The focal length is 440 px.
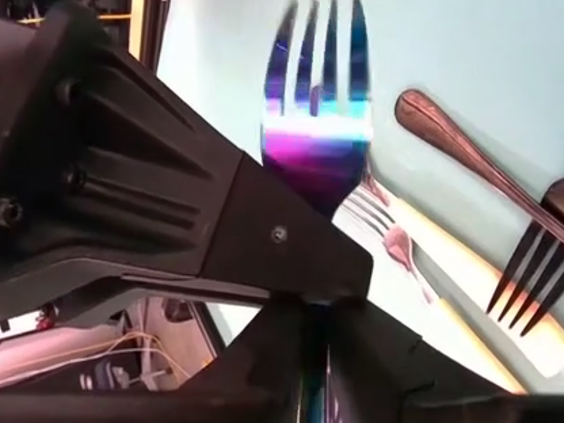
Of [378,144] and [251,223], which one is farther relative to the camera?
[378,144]

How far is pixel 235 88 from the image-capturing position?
1.261ft

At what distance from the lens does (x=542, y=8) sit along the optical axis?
176mm

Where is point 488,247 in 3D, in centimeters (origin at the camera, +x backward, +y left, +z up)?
(-20.9, -9.8, -1.7)

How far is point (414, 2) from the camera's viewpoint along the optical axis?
224 millimetres

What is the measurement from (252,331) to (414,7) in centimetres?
20.6

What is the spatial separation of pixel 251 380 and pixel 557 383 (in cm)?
18.7

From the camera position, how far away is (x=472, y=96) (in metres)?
0.21

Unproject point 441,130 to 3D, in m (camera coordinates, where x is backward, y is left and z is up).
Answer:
(-0.221, -0.079, 0.040)

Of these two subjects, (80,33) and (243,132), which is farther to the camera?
(243,132)

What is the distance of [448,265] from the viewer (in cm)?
22.1

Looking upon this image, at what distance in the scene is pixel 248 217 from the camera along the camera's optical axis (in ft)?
0.33

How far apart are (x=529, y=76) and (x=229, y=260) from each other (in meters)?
0.16

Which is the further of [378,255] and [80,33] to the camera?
[378,255]

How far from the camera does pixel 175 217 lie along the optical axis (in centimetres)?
10.0

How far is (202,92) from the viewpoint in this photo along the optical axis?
0.44 m

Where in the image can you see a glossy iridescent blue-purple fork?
(315, 149)

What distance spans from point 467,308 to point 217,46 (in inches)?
12.10
